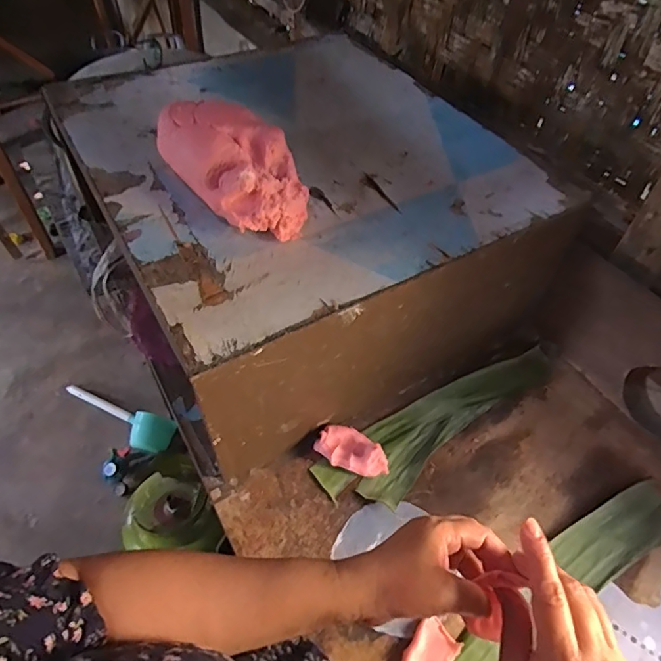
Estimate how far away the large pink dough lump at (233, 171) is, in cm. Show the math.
Edges: (170, 103), (298, 235)
Real size ≈ 20.8 cm
Size in the image = √((298 − 170)² + (235 − 103)²) = 184 px
Focal length ≈ 490 px
Depth = focal length × real size ÷ size in the image = 490 × 20.8 ÷ 184 = 55.4 cm
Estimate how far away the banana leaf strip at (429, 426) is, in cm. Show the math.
Edges: (332, 500), (544, 354)
Real size ≈ 35.5 cm
Size in the image = √((544 − 332)² + (500 − 354)²) = 257 px
Depth = focal length × real size ÷ size in the image = 490 × 35.5 ÷ 257 = 67.7 cm
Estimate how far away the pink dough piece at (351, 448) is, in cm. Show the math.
Edges: (313, 445), (388, 472)
Real size ≈ 10.2 cm
Size in the image = √((388 − 313)² + (472 − 445)²) = 80 px
Depth = focal length × real size ÷ size in the image = 490 × 10.2 ÷ 80 = 62.5 cm
